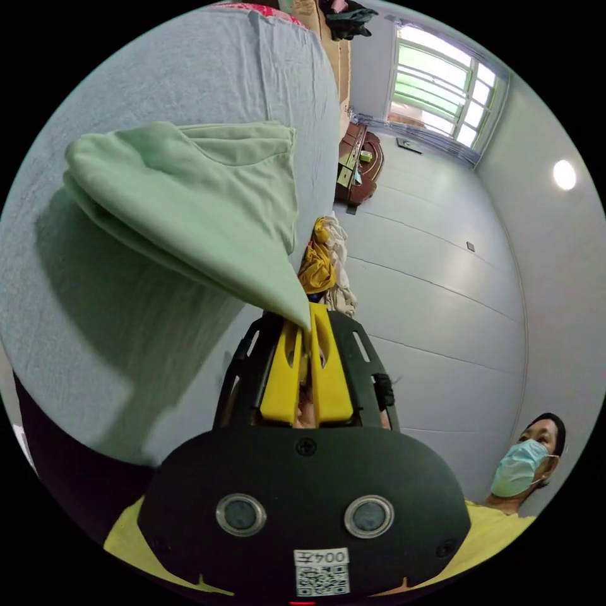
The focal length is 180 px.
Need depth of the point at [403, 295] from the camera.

138.6 cm

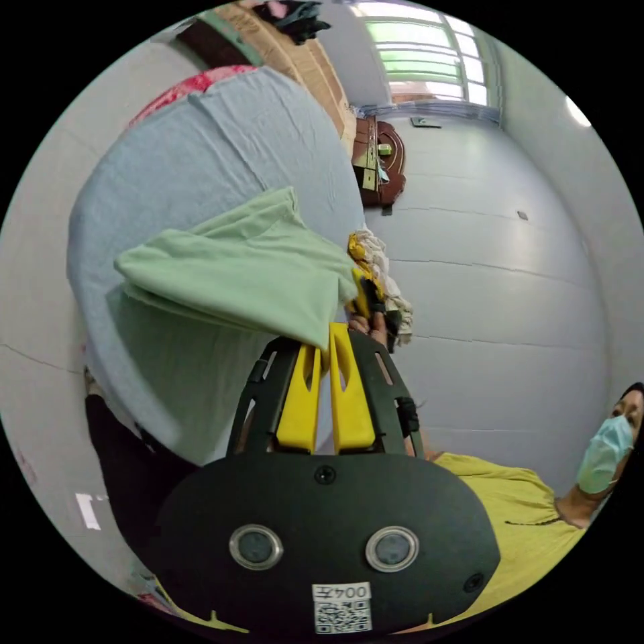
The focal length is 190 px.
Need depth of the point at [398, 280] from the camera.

142.2 cm

